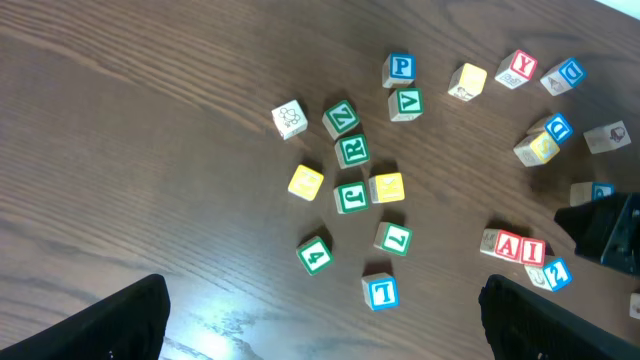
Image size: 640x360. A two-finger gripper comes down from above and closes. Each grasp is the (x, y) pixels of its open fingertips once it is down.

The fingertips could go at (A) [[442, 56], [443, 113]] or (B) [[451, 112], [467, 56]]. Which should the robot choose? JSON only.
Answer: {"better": "B", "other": "slips"}

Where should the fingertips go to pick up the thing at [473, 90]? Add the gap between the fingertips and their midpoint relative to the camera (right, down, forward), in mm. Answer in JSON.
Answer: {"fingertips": [[462, 57], [465, 114]], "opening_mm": 74, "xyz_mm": [179, -118, 408]}

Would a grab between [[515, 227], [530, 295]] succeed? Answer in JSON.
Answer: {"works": true}

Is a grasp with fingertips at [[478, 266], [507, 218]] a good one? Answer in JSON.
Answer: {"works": true}

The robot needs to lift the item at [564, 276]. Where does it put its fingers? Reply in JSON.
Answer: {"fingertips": [[512, 272], [531, 231]]}

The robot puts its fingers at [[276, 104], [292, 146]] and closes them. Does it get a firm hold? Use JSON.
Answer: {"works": true}

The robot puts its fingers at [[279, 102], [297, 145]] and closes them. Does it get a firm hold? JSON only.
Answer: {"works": true}

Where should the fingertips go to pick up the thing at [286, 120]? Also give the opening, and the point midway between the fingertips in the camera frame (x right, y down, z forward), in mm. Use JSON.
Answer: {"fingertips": [[268, 133], [309, 114]], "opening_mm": 53, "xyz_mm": [-38, -65, 377]}

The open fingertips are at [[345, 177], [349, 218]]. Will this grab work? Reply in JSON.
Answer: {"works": true}

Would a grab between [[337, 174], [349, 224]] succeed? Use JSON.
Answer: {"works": true}

